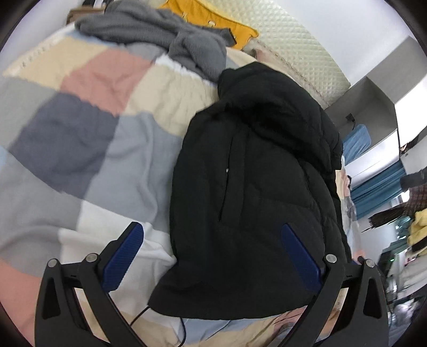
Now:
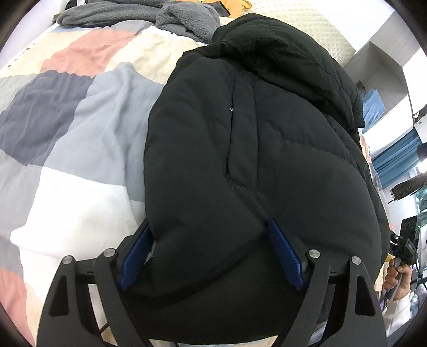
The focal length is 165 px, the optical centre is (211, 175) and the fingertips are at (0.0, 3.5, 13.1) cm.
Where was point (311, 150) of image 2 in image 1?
[280, 204]
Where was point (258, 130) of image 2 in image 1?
[244, 188]
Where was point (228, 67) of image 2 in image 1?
[228, 127]
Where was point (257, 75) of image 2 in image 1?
[251, 127]
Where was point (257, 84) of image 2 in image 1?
[249, 143]
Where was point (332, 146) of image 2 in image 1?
[298, 199]
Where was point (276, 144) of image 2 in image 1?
[255, 201]
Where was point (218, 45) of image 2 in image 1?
[223, 104]
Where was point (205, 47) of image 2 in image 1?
[213, 105]
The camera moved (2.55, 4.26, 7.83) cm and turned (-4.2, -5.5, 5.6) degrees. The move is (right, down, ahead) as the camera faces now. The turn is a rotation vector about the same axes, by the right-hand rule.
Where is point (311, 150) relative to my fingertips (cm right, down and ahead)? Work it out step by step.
Match in image 1: (280, 204)
Lens distortion: too large to triangulate
Depth by eye ~ 15.0 cm
Right of the camera ~ 10.7 cm
Down from the camera ~ -2.7 cm
Offset = (right, down, depth) - fingertips = (10.7, -2.7, 15.0) - (0.0, 3.5, 13.1) = (10.7, -6.2, 1.9) cm
Between the fingers? no
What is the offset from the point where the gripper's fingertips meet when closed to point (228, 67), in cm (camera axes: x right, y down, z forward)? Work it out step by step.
Match in image 1: (228, 127)
Lens distortion: too large to triangulate
Depth by eye ~ 19.5 cm
Right of the camera ~ 2.4 cm
Down from the camera ~ -15.3 cm
Offset = (right, down, depth) - fingertips = (2.4, -15.3, 19.5) - (0.0, 3.5, 13.1) = (2.4, -18.8, 6.4) cm
Between the fingers? no
